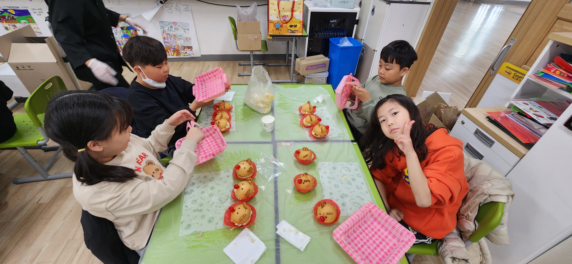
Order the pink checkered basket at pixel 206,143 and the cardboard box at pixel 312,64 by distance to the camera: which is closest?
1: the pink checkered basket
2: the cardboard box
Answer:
1: the pink checkered basket
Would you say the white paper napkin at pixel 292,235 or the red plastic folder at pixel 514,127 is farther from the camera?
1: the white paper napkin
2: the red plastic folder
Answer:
2: the red plastic folder
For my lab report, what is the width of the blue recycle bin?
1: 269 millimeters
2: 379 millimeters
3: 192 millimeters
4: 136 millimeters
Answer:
1: 269 millimeters
